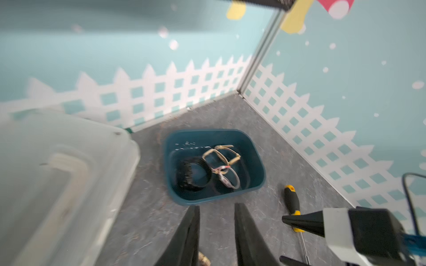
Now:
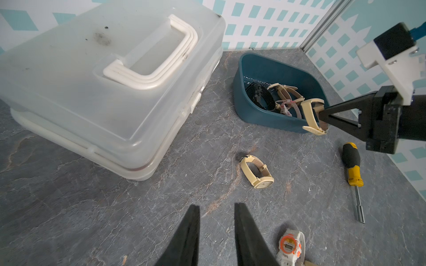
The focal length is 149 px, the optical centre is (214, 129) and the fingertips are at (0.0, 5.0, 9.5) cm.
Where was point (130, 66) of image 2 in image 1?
out of view
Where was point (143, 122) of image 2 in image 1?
out of view
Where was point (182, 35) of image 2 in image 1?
[67, 176]
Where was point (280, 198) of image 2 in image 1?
out of view
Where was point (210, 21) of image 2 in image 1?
[106, 143]
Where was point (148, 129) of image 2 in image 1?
out of view
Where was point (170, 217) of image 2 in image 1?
out of view
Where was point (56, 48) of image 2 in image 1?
out of view
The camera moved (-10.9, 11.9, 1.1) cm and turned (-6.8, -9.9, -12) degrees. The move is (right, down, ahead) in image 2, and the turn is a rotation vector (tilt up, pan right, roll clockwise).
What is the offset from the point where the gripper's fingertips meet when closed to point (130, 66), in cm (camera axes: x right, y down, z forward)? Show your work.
Match in image 1: out of view, so can't triangulate
Estimated depth ≈ 16.2 cm
Right of the camera ≈ -9.2 cm
Down from the camera ≈ -6.4 cm
From the fingertips = (right, down, depth) − fingertips = (-9.2, -6.4, 16.2) − (0.0, 5.0, 9.5) = (-9.2, -11.4, 6.7) cm
Is that point where the fingertips would close? no
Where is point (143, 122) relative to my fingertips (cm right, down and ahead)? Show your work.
Match in image 1: out of view, so can't triangulate
Estimated depth ≈ 13.4 cm
Right of the camera = (x − centre x) × depth ÷ focal length = (143 − 214) × 13.4 ÷ 149 = -6.4 cm
Down from the camera = (y − centre y) × depth ÷ focal length = (122 − 129) × 13.4 ÷ 149 = -0.6 cm
From the fingertips = (right, down, depth) − fingertips = (-6.4, -0.6, 13.4) − (0.0, 5.0, 9.5) = (-6.4, -5.6, 3.9) cm
Is that point where the fingertips would close? no
